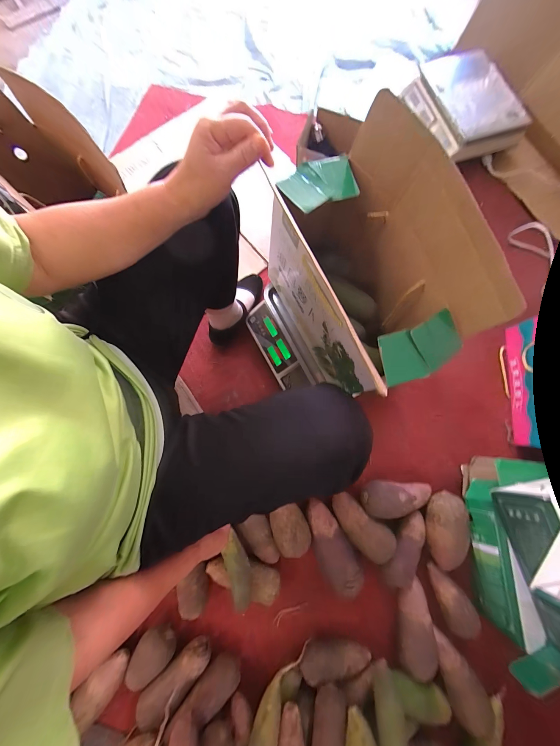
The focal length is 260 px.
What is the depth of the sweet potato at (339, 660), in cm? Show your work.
Endpoints: (299, 668), (369, 650)
True span ≈ 15.8 cm
Span in the image = √((369 − 299)² + (668 − 650)²) = 72 px
Distance from the camera = focal length × true span / span in the image = 260 × 15.8 / 72 = 57.1 cm
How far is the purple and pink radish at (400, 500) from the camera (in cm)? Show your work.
Endpoints: (360, 493), (430, 498)
True span ≈ 17.0 cm
Span in the image = √((430 − 360)² + (498 − 493)²) = 70 px
Distance from the camera = focal length × true span / span in the image = 260 × 17.0 / 70 = 63.1 cm
